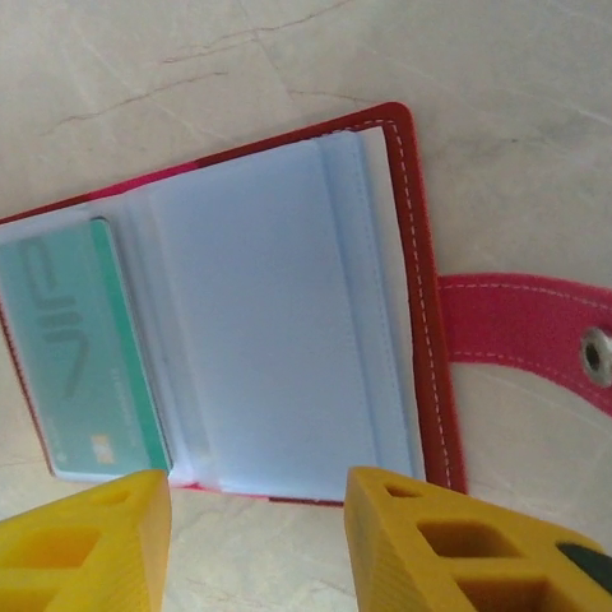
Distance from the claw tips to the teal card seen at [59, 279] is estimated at 10.3 cm.
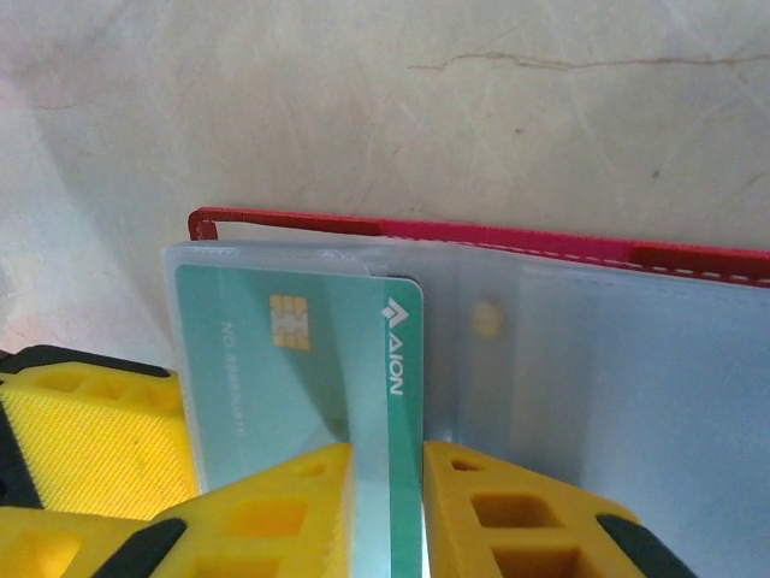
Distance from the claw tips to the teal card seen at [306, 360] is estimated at 2.7 cm.
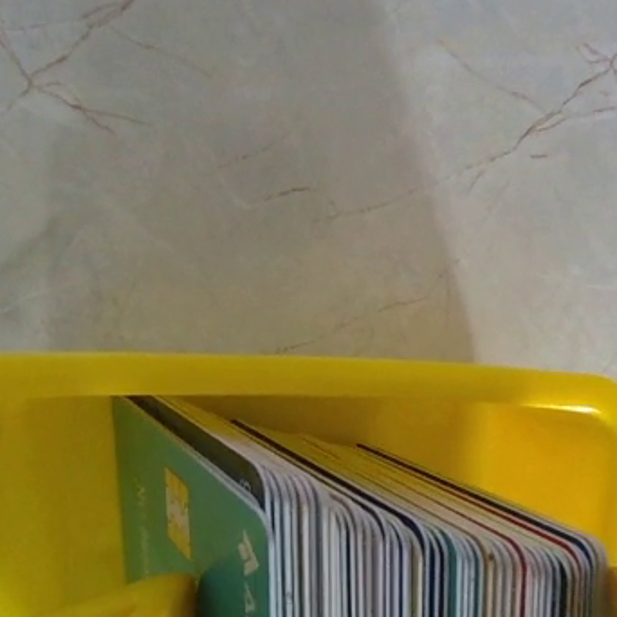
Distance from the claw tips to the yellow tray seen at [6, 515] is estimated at 6.9 cm.
